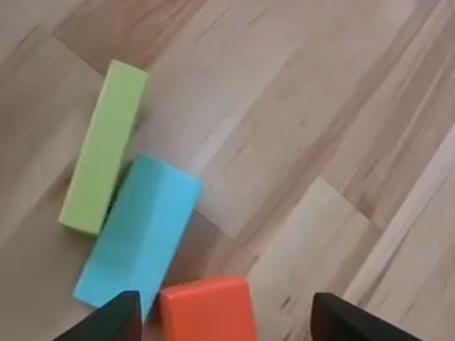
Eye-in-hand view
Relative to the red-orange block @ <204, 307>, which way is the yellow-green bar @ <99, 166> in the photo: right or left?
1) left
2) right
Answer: 1
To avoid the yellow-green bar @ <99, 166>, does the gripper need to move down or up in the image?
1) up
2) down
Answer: 2
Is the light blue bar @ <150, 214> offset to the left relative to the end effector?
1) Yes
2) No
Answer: 1
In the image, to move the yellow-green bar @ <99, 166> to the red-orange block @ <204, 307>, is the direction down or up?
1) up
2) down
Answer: 2
